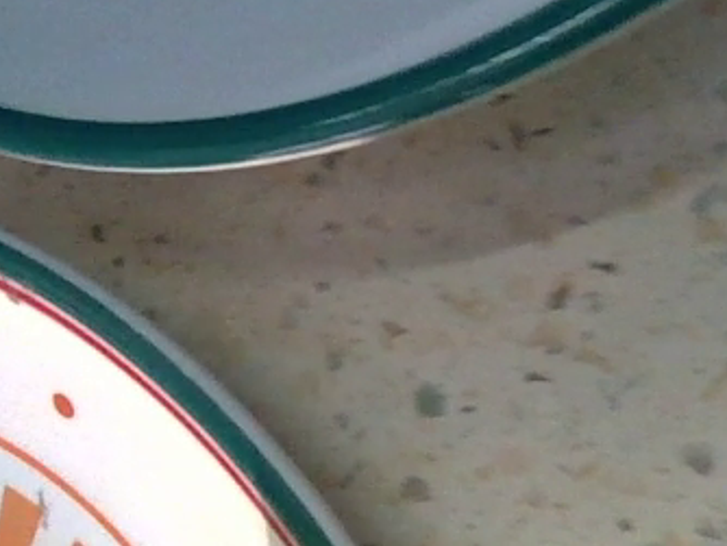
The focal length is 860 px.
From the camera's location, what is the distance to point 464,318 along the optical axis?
3.51 inches

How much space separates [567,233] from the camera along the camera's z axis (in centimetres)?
8.5

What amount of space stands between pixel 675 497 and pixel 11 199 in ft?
0.289

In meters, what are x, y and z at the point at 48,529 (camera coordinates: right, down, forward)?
(-0.038, 0.031, 0.102)

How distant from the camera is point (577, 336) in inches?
3.33

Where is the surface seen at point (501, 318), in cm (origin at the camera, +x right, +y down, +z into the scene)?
(1.4, 0.5, 8.8)

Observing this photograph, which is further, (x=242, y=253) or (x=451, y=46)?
(x=242, y=253)

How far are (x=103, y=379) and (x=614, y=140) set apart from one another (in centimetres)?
5.8

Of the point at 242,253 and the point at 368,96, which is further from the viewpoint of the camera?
the point at 242,253

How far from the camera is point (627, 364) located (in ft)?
0.272

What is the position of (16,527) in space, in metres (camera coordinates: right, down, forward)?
(-0.043, 0.032, 0.104)

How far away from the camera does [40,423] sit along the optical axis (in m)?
0.098

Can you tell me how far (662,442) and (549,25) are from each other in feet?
0.135

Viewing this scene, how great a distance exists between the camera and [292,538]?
0.082 m

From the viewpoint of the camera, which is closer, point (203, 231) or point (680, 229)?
point (680, 229)

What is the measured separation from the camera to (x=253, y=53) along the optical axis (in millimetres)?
83

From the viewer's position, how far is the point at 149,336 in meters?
0.090

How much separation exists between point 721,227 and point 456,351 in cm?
2.9

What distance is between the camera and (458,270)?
89 millimetres
